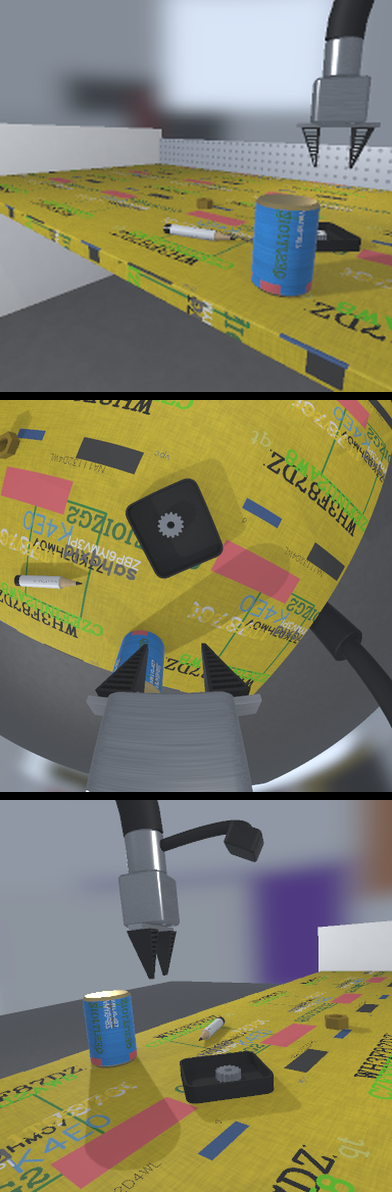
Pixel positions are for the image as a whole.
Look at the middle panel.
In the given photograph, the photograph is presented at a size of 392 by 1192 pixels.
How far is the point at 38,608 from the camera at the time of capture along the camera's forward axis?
0.288 meters

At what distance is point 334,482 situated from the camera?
236mm

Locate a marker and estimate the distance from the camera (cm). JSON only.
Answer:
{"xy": [44, 581], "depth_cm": 25.1}

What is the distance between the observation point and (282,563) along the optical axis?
290 mm

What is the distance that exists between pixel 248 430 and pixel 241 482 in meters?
0.078

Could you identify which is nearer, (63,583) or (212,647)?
(63,583)

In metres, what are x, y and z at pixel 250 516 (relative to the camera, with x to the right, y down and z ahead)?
(0.073, -0.108, 0.256)

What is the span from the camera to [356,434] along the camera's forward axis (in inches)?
7.59

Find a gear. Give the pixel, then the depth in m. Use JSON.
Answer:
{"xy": [167, 528], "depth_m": 0.243}

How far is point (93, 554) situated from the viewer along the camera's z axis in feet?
0.854

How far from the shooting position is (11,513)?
0.211 meters

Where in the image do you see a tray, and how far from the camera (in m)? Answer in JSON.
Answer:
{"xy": [187, 541], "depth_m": 0.263}

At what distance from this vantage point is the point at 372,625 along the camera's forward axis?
1.239m

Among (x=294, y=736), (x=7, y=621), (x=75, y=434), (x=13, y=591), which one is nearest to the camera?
(x=75, y=434)

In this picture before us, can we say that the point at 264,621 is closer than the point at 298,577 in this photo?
No

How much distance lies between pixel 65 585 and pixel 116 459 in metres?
0.190

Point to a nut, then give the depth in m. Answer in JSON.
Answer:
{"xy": [11, 449], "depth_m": 0.155}

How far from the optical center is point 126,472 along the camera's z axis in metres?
0.217

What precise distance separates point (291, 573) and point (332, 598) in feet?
3.388

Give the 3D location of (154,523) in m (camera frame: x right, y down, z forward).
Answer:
(-0.053, -0.093, 0.248)

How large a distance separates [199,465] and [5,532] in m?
0.323
